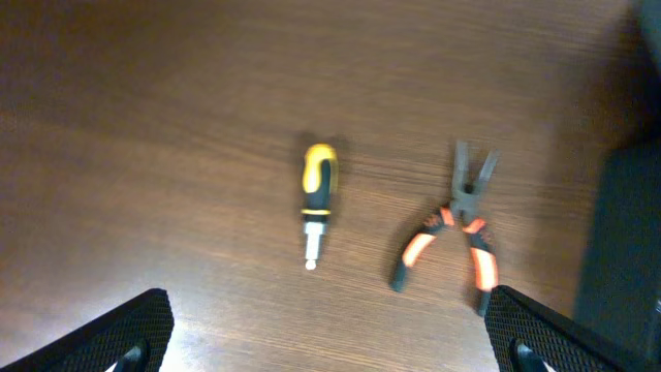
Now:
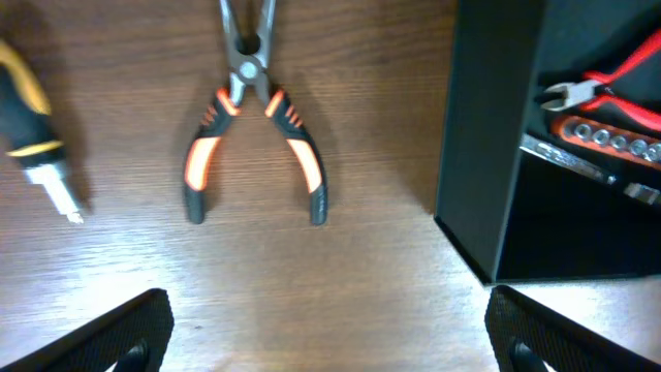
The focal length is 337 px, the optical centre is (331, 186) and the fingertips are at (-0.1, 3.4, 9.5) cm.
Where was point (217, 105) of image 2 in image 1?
[441, 217]
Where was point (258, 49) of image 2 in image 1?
[472, 191]
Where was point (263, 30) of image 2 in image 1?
[478, 182]
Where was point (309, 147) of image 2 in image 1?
[491, 257]
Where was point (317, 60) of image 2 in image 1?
[501, 207]
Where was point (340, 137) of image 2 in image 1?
[505, 259]
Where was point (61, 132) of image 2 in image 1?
[331, 207]
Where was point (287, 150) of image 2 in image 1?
[468, 258]
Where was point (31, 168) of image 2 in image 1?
[309, 223]
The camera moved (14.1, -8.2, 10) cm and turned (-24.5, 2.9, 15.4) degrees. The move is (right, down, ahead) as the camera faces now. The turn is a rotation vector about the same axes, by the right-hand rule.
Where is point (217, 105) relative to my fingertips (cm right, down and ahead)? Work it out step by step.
Match in image 1: (441, 217)
Lens distortion: small
Corrected for the turn = (441, 217) rotated by (24.5, -2.9, -15.4) degrees = (414, 40)
Shift in x = 414 - 217 = 197 px
Pixels from centre = 414 - 331 = 83 px
Depth = (focal length * move right - pixels from centre * move ahead) / shift = (337 * 14.1 - 83 * 10) / 197 = (4751.7 - 830) / 197 = 3921.7 / 197 = 19.9 cm
Right of the camera = (x - centre x) * depth / focal length = (217 - 331) * 19.9 / 337 = -6.7 cm
Down from the camera = (y - centre y) * depth / focal length = (105 - 186) * 19.9 / 337 = -4.8 cm
Offset = (right, down, depth) - fingertips = (-6.7, -4.8, 19.9) - (-0.1, 3.4, 9.5) = (-6.6, -8.2, 10.4) cm
Would the fingertips close on that exact spot? no
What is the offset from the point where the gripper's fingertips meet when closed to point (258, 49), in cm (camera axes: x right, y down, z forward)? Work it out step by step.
Match in image 1: (472, 191)
Lens distortion: small
Corrected for the turn = (472, 191) rotated by (24.5, -2.9, -15.4) degrees = (443, 1)
Shift in x = 443 - 258 = 185 px
Pixels from centre = 443 - 331 = 112 px
Depth = (focal length * move right - pixels from centre * move ahead) / shift = (337 * 14.1 - 112 * 10) / 185 = (4751.7 - 1120) / 185 = 3631.7 / 185 = 19.6 cm
Right of the camera = (x - centre x) * depth / focal length = (258 - 331) * 19.6 / 337 = -4.2 cm
Down from the camera = (y - centre y) * depth / focal length = (49 - 186) * 19.6 / 337 = -8.0 cm
Offset = (right, down, depth) - fingertips = (-4.2, -8.0, 19.6) - (-0.1, 3.4, 9.5) = (-4.1, -11.4, 10.1) cm
Would the fingertips close on that exact spot? no
